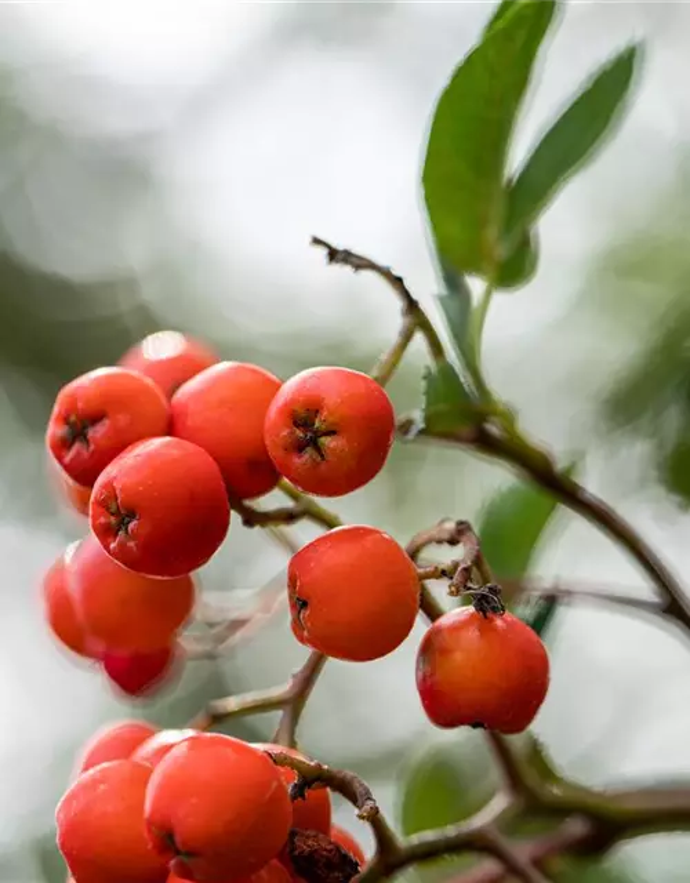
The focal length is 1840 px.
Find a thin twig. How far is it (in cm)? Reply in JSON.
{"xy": [395, 284], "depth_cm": 13.4}
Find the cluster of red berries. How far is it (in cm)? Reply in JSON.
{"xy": [188, 483], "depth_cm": 12.4}
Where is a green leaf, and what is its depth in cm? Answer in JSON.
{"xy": [569, 142], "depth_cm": 14.8}
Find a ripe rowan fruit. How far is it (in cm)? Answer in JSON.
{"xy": [160, 508], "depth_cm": 12.3}
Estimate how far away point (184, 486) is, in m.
0.124
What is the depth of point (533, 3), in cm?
14.0
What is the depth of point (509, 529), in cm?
17.3
